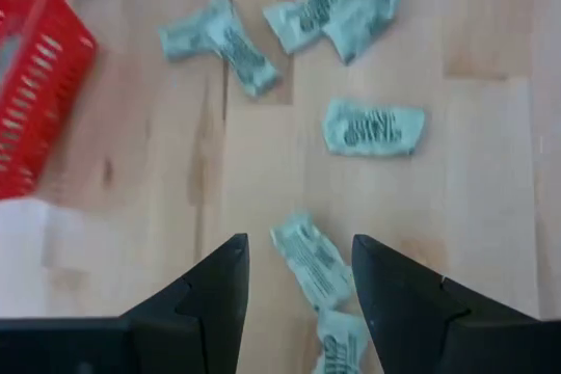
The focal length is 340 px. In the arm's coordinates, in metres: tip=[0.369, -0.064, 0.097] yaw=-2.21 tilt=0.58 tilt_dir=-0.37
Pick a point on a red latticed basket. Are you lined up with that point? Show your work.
Red latticed basket: at (8, 134)
Spot straight below the gripper: (315, 253)
Gap right in the picture ≈ -0.180 m
Gap up in the picture ≈ 0.071 m
Picture right, in the arm's axes = (cos(yaw), sin(yaw)) = (cos(-2.21), sin(-2.21)) = (-0.597, -0.803)
Picture up, in the arm's axes = (-sin(yaw), cos(yaw)) = (0.803, -0.597)
Move = gap right · picture right + gap up · picture up = -0.180 · (-0.597, -0.803) + 0.071 · (0.803, -0.597) = (0.164, 0.102) m
Target = tip + move = (0.369, -0.064) + (0.164, 0.102) = (0.533, 0.038) m
Length of the move = √(0.164² + 0.102²) = 0.193 m
Lined up (within 0.02 m)? 0.193 ≥ 0.02, so no
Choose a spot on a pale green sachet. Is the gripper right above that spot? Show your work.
Pale green sachet: at (366, 131)
Spot straight below the gripper: (315, 253)
Gap right in the picture ≈ 0.031 m
Gap up in the picture ≈ 0.068 m
Picture right, in the arm's axes = (cos(yaw), sin(yaw)) = (cos(-2.21), sin(-2.21)) = (-0.597, -0.803)
Picture up, in the arm's axes = (-sin(yaw), cos(yaw)) = (0.803, -0.597)
Move = gap right · picture right + gap up · picture up = 0.031 · (-0.597, -0.803) + 0.068 · (0.803, -0.597) = (0.036, -0.065) m
Target = tip + move = (0.369, -0.064) + (0.036, -0.065) = (0.405, -0.129) m
Length of the move = √(0.036² + (-0.065)²) = 0.074 m
Lined up (within 0.02 m)? 0.074 ≥ 0.02, so no
